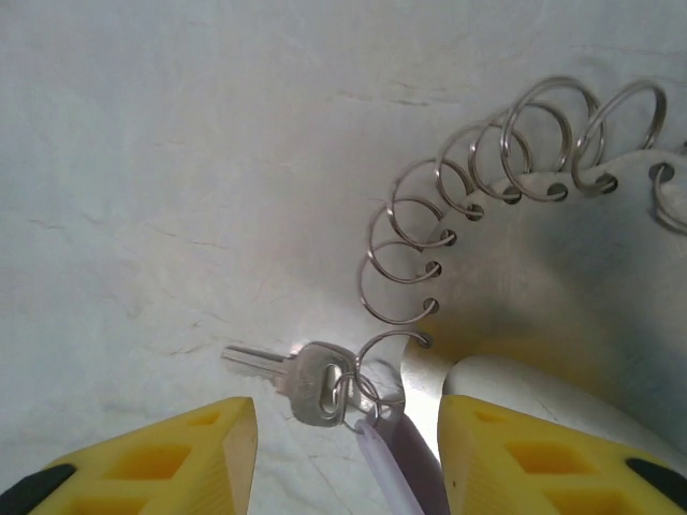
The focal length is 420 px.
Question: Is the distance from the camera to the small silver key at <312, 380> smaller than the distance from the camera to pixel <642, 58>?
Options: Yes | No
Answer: No

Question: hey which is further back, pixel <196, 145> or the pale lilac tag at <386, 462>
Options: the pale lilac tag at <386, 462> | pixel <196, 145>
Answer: pixel <196, 145>

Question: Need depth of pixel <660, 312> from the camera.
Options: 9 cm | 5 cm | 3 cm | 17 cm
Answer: 9 cm

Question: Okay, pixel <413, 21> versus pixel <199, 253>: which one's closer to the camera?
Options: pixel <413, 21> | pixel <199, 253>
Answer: pixel <413, 21>

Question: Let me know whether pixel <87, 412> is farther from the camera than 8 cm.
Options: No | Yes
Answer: Yes

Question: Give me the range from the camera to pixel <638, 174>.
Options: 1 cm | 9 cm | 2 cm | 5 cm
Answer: 9 cm

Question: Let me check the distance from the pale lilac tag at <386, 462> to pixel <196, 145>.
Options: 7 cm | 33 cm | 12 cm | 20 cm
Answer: 12 cm

